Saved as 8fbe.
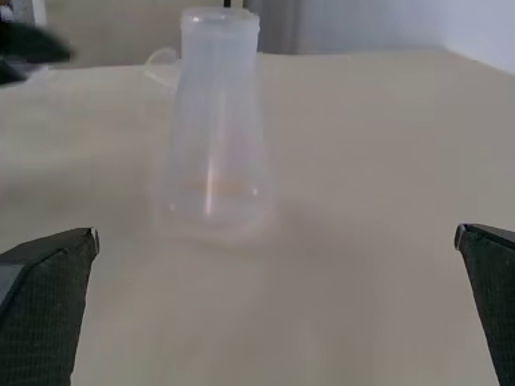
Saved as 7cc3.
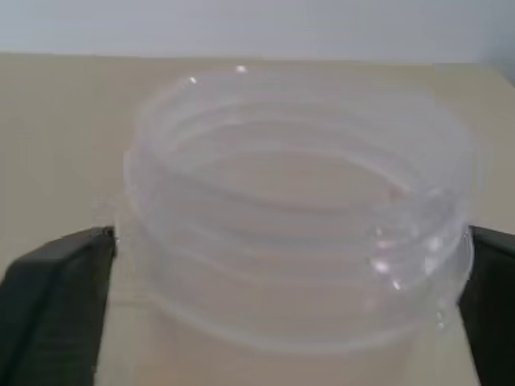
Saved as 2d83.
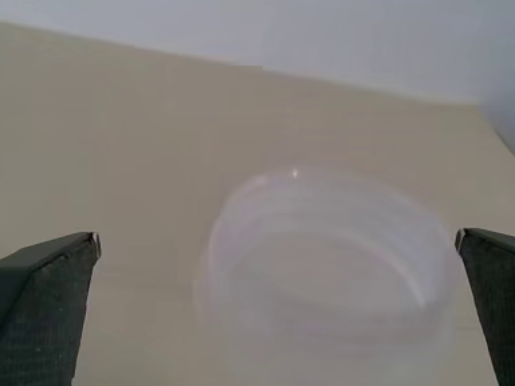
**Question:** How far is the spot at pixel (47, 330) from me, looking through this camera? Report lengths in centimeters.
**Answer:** Around 7.6 cm.

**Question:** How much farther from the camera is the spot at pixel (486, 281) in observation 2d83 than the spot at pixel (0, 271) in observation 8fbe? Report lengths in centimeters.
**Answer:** 2.0 cm.

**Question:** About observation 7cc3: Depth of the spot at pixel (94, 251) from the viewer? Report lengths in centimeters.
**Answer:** Around 8.5 cm.

